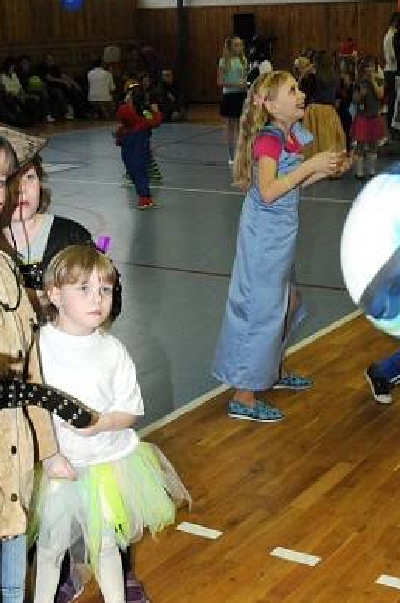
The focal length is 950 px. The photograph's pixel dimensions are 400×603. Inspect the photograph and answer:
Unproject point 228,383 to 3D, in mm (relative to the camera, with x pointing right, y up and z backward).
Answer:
(143, -409, -4686)

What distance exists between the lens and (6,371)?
7.58ft

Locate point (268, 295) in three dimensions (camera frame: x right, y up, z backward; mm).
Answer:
(330, 29, -4502)

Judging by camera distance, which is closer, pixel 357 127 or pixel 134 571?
pixel 134 571

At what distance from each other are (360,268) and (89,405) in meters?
1.21

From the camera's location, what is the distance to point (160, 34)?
22052 millimetres

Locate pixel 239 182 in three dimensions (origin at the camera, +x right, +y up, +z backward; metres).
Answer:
(0.19, 0.57, -4.51)

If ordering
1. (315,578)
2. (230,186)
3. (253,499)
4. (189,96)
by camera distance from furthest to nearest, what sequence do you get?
(189,96), (230,186), (253,499), (315,578)

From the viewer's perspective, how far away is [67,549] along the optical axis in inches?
116

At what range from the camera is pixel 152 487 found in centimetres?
293

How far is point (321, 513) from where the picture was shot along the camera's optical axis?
3.73 m

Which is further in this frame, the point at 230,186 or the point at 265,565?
the point at 230,186

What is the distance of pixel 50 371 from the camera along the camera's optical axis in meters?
2.83

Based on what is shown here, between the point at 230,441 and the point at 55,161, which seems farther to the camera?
the point at 55,161

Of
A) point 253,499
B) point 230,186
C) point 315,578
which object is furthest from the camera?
point 230,186

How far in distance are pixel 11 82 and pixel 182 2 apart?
5.45m

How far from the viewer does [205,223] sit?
908cm

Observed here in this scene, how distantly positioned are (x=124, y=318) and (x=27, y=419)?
388 cm

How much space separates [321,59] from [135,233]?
4.50m

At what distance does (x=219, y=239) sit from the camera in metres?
8.44

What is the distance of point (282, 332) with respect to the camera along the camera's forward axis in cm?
464

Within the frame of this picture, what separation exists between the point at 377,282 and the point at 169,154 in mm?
12347

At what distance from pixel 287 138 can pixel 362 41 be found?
15995 mm
